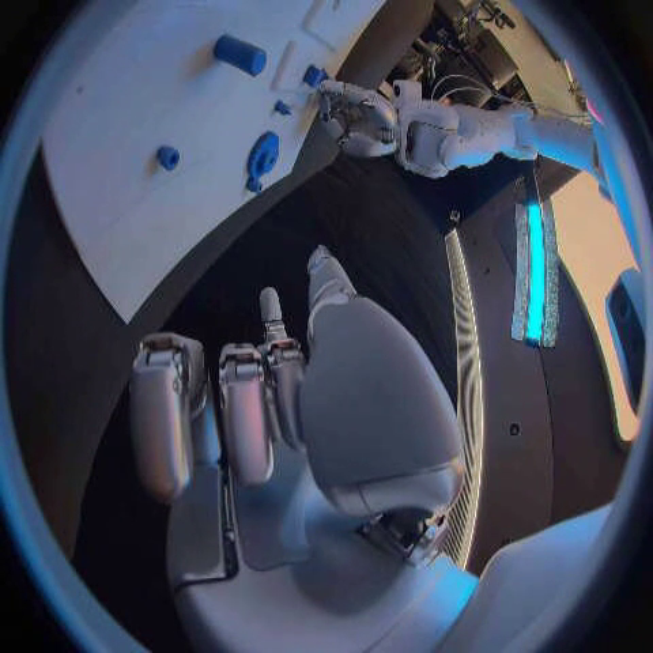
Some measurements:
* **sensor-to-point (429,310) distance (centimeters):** 161.2
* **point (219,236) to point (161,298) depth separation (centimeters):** 9.2
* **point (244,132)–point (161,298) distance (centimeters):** 20.4
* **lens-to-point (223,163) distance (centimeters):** 16.0
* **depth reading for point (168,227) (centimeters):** 13.9
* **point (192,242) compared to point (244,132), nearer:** point (244,132)
